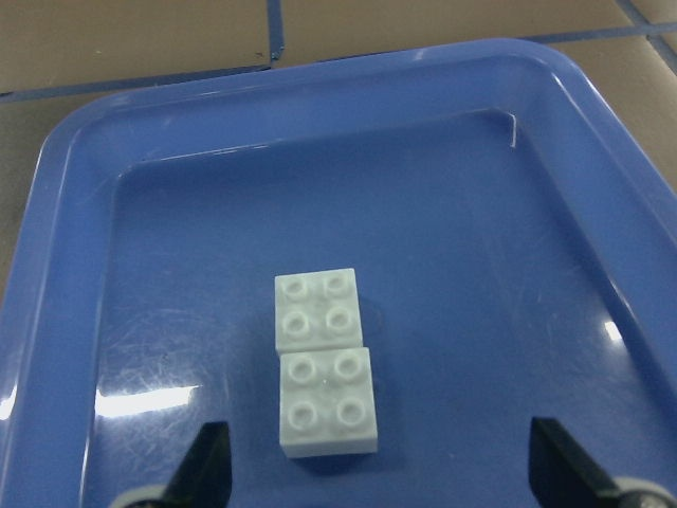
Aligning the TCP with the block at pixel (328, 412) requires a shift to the left.
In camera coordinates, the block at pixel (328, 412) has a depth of 0.17 m.
